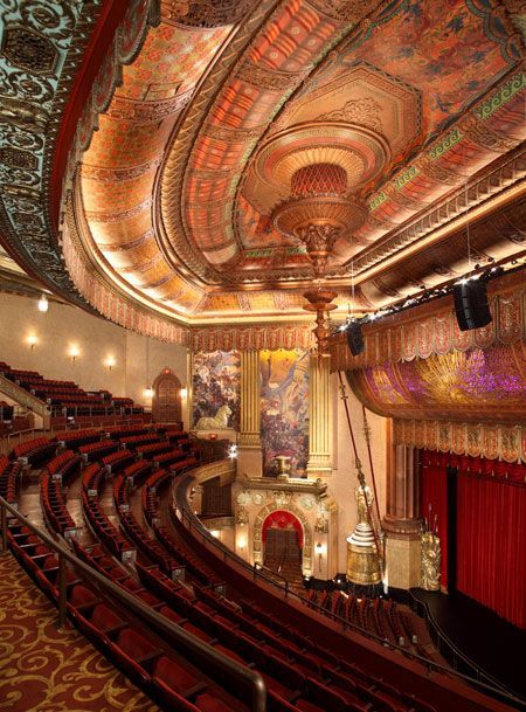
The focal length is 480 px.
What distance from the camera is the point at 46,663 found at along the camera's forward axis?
2.42m

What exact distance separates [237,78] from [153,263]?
15.2 feet

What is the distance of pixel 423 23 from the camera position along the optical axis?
463 cm

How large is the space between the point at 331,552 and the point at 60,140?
35.5 feet

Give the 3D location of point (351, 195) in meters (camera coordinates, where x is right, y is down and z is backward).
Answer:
(1.27, -2.31, -6.97)

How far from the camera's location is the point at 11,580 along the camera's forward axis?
3521 millimetres

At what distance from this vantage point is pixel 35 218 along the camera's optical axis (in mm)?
4340

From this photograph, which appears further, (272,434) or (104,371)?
(104,371)

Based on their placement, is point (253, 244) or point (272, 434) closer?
point (253, 244)

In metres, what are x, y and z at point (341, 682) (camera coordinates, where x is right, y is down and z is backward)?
(0.63, 2.61, -3.87)

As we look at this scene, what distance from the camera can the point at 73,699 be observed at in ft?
7.00

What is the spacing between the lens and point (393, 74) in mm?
5383

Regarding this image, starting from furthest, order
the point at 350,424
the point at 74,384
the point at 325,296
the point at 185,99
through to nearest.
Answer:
the point at 74,384
the point at 350,424
the point at 325,296
the point at 185,99

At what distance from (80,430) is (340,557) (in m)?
6.89

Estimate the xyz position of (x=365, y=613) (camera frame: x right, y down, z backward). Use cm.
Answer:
(192, 483, -909)

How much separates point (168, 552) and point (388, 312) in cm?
490

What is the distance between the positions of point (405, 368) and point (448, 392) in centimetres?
94

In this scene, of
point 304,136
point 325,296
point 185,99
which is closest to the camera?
point 185,99

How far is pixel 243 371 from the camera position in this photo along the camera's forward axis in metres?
12.7

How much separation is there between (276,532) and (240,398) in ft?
11.4

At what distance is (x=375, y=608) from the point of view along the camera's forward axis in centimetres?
942

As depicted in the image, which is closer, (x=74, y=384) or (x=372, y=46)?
(x=372, y=46)

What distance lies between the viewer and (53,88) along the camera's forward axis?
2.68 metres
